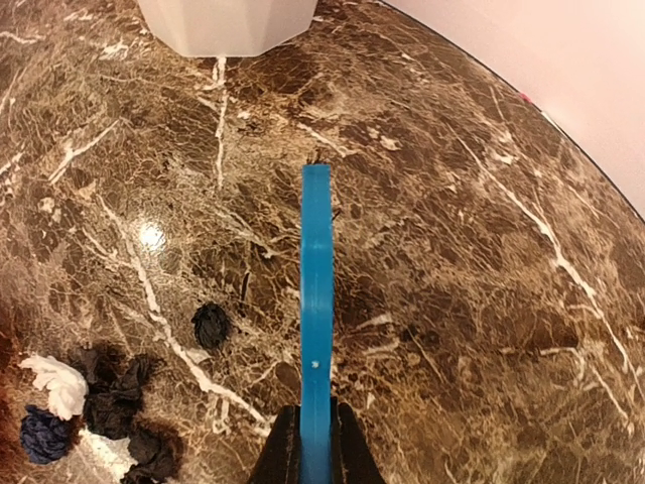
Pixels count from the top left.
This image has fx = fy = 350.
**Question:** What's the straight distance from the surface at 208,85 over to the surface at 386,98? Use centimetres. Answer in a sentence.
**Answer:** The actual distance between the surface at 208,85 and the surface at 386,98 is close to 14.3 cm.

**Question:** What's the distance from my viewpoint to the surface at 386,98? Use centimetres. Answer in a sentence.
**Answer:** Seen from the camera, the surface at 386,98 lies at a depth of 26.0 cm.

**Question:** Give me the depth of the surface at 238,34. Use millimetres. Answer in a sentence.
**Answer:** Relative to the camera, the surface at 238,34 sits at a depth of 232 mm.

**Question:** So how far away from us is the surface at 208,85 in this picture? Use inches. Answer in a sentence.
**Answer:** From where the picture was taken, the surface at 208,85 is about 9.6 in away.

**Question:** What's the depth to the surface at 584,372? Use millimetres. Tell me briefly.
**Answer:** The surface at 584,372 sits 206 mm from the camera.

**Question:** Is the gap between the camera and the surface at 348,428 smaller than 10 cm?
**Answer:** yes

